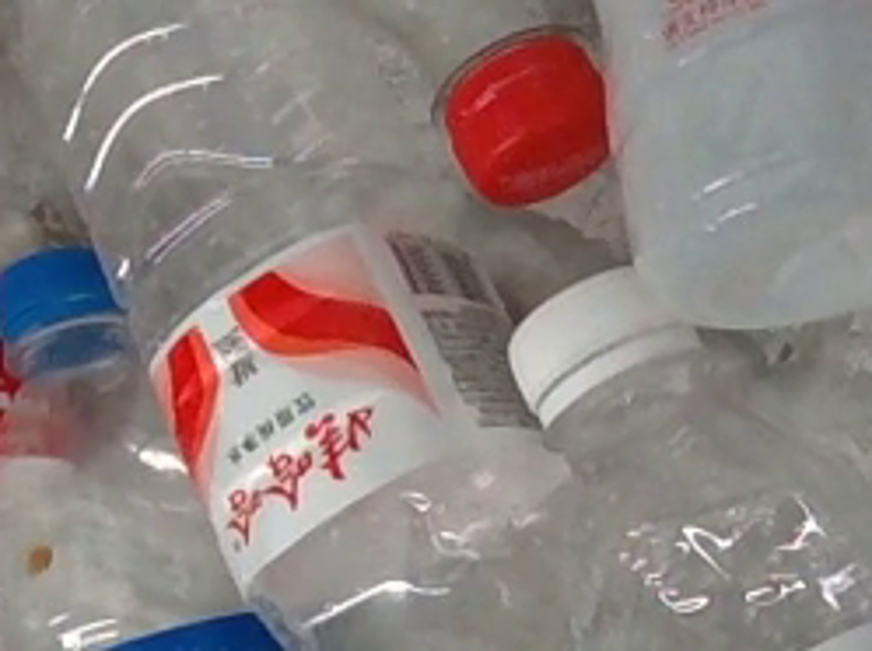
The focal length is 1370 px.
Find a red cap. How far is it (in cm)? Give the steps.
Pixel: (530, 117)
Edges: (494, 49), (565, 190)
Size in the image = sqrt((565 - 494)^2 + (190 - 49)^2) = 158 px
Actual size ≈ 2.9 cm
Distance = focal length * actual size / size in the image = 1370 * 2.9 / 158 = 25.1 cm
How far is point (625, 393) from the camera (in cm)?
22.8
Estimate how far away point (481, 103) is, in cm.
24.3
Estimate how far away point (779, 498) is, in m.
0.210
